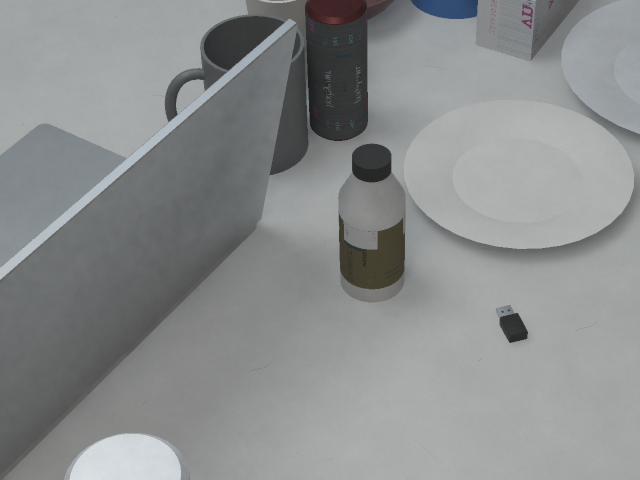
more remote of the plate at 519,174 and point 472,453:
the plate at 519,174
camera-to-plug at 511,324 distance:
113.6 centimetres
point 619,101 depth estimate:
133.4 centimetres
